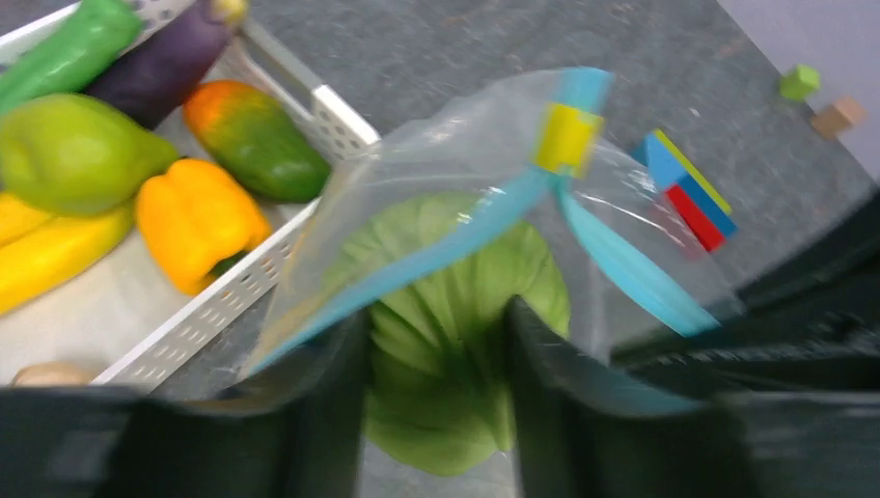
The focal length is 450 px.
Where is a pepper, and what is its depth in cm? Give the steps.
Pixel: (202, 223)
Opposite edges: (151, 254), (237, 185)
Span in pixels = √((237 - 151)² + (254 - 185)²) = 110 px
Real span ≈ 6.3 cm
Distance = focal length · real span / span in pixels = 450 · 6.3 / 110 = 25.8 cm
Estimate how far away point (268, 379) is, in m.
0.08
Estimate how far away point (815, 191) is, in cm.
45.6
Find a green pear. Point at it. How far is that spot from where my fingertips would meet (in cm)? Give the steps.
Where the fingertips would meet: pixel (441, 306), depth ≈ 14.9 cm
Green pear: pixel (81, 156), depth ≈ 23.9 cm
Ahead = object depth - fingertip depth = 23.9 - 14.9 = 9.0 cm
Right of the fingertips ≈ -19.5 cm
Down from the fingertips ≈ -6.9 cm
Total distance = √(ahead² + right² + down²) = √(9.0² + (-19.5)² + (-6.9)²) = 22.6 cm
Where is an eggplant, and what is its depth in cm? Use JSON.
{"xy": [144, 85], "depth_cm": 28.4}
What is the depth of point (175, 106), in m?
0.31
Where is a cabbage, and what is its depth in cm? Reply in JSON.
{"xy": [438, 393], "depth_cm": 13.0}
